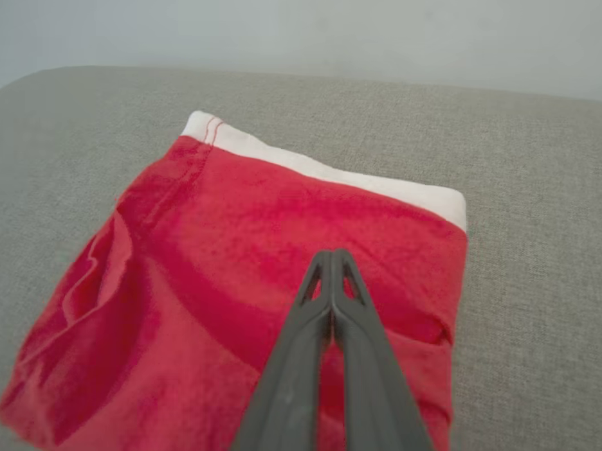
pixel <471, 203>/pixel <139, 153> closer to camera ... Pixel <471, 203>.
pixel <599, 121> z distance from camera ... 8.1 inches.
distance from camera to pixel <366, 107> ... 10.4 inches.
